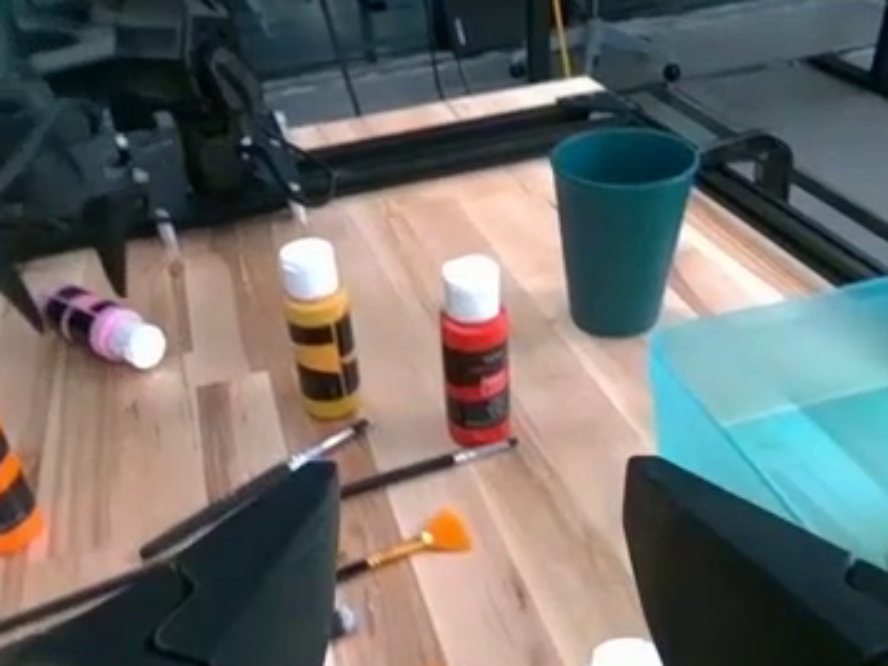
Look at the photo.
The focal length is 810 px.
Input: If this photo were printed on thin paper and held up to a light, would the yellow bottle at (316,296) look to the right or left of the dark green cup when seen from the front?
Output: left
Input: A hand sweeping in sideways from the right side of the frame would come level with which one first, the yellow bottle at (316,296) or the dark green cup?
Output: the dark green cup
